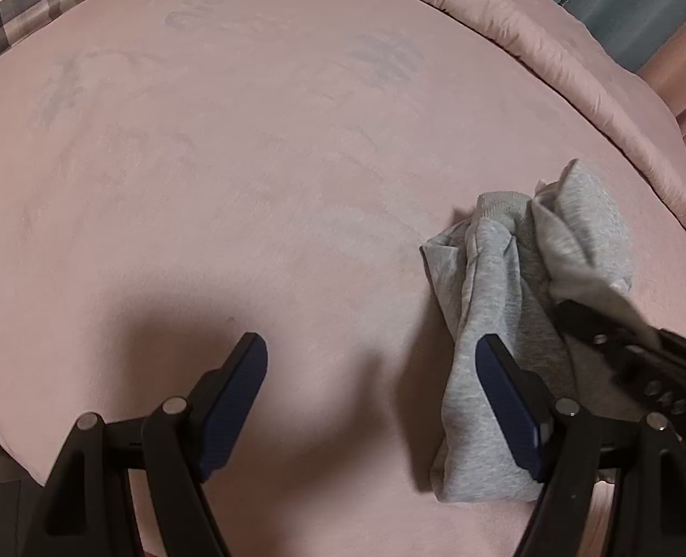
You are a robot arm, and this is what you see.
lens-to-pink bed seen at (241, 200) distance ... 20 centimeters
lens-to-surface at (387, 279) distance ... 21 centimeters
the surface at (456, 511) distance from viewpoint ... 16 centimeters
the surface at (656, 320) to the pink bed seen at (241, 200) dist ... 51 centimeters
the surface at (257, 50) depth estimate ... 26 centimeters
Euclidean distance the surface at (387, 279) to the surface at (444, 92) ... 25 centimeters
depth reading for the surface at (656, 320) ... 30 centimeters
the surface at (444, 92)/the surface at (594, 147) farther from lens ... The surface at (594, 147)
